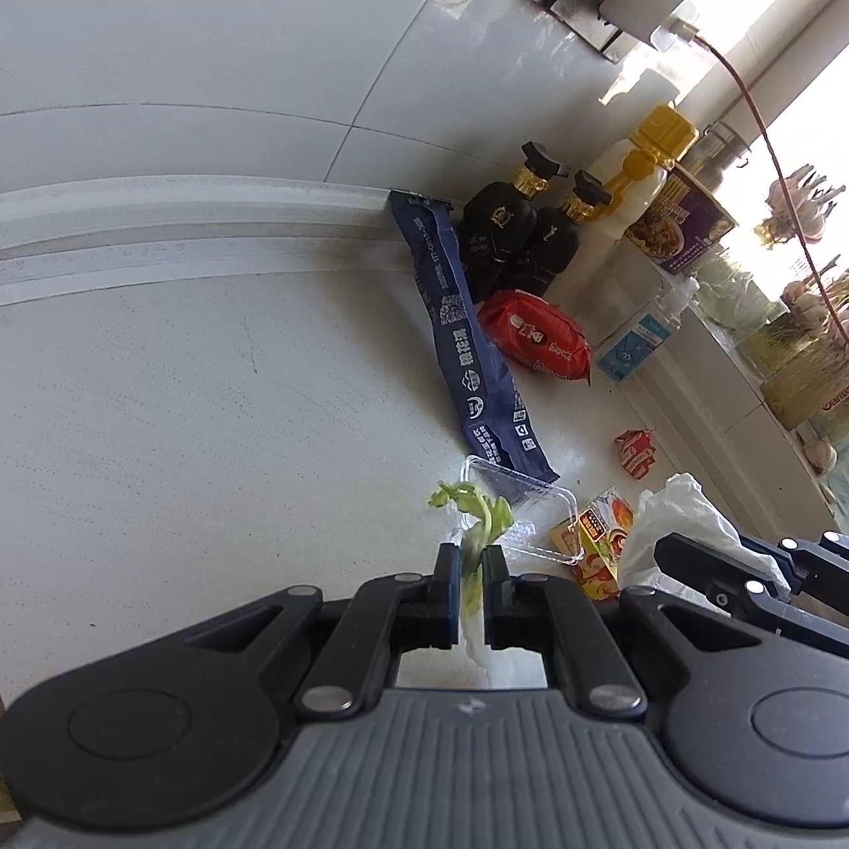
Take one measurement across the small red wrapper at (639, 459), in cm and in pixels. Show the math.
Physical size: about 4.4 cm
Edges: (631, 430), (644, 477)
Apparent size = sqrt((644 - 631)^2 + (477 - 430)^2) = 49 px
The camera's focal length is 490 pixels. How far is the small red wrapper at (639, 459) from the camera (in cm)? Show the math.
Distance from the camera = focal length * physical size / apparent size = 490 * 4.4 / 49 = 44.0 cm
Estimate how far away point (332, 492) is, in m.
0.250
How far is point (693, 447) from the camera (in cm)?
47.9
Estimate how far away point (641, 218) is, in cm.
46.9
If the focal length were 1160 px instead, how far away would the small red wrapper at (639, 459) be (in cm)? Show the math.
Distance from the camera = focal length * physical size / apparent size = 1160 * 4.4 / 49 = 104.2 cm
